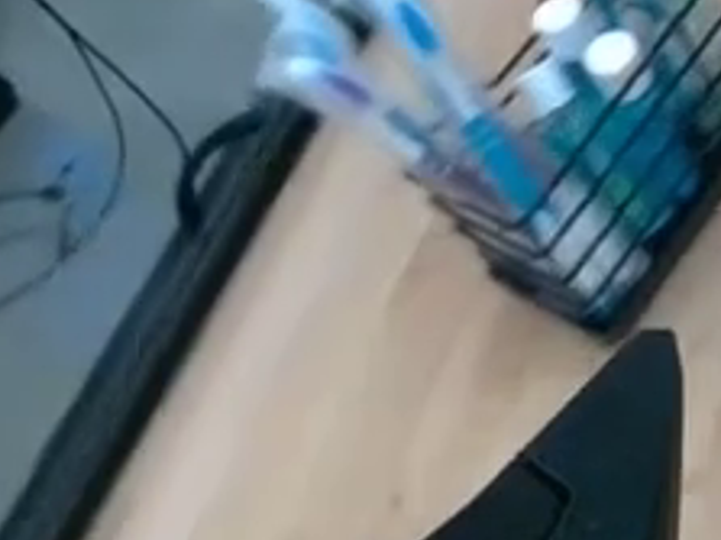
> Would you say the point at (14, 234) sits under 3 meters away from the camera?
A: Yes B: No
A
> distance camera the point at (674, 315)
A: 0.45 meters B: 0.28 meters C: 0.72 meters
A
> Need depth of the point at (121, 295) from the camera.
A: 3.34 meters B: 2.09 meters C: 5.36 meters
B
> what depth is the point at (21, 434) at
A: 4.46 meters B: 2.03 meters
B
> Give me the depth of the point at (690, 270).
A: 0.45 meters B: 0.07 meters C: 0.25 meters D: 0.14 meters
A
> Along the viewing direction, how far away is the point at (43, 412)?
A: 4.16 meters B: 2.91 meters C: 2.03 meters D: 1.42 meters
C
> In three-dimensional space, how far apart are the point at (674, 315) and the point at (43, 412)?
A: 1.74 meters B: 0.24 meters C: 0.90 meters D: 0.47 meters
A
